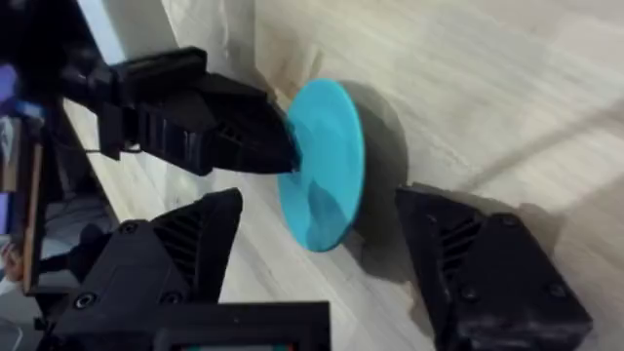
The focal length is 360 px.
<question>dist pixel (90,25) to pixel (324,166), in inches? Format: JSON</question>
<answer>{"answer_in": 7.0}</answer>
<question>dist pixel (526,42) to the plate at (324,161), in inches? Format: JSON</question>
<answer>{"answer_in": 5.1}</answer>
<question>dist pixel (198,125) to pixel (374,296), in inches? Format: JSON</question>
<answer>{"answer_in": 6.4}</answer>
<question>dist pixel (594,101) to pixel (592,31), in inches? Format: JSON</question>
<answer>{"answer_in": 1.2}</answer>
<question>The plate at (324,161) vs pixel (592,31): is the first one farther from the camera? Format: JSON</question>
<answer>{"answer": true}</answer>
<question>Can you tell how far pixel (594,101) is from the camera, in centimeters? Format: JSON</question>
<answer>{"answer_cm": 15.6}</answer>
